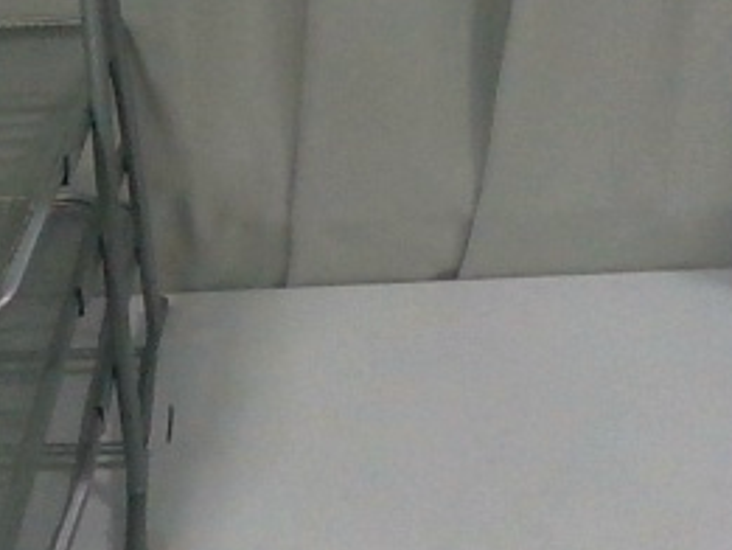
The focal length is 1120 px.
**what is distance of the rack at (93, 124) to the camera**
Around 490 mm.

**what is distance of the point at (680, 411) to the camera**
Around 644 mm.

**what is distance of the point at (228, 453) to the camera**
Around 587 mm.

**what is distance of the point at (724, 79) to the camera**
Around 721 mm.

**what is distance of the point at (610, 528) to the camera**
Around 549 mm.

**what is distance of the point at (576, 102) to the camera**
Around 715 mm.

